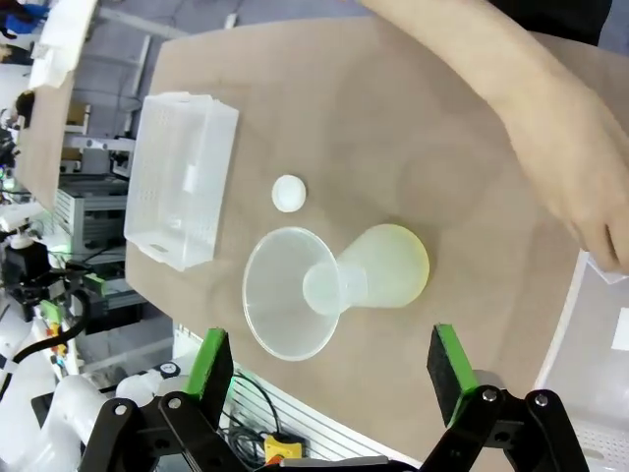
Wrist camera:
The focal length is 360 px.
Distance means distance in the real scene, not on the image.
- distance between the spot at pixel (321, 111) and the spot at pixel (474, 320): 34.5 cm
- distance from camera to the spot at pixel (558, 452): 7.0 cm
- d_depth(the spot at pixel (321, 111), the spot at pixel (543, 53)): 30.0 cm
